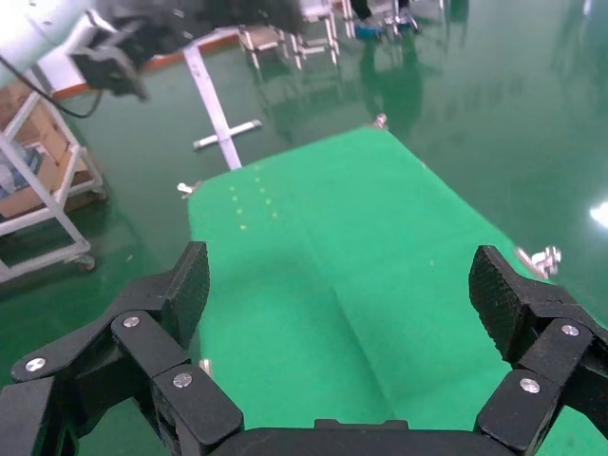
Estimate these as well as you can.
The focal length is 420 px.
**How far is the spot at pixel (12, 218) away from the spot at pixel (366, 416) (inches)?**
87.1

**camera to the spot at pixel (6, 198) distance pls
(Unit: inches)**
82.4

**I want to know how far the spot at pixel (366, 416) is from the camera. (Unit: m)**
0.678

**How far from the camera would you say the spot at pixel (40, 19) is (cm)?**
53.7

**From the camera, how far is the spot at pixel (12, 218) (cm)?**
216.1

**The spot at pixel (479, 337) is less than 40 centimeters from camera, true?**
No

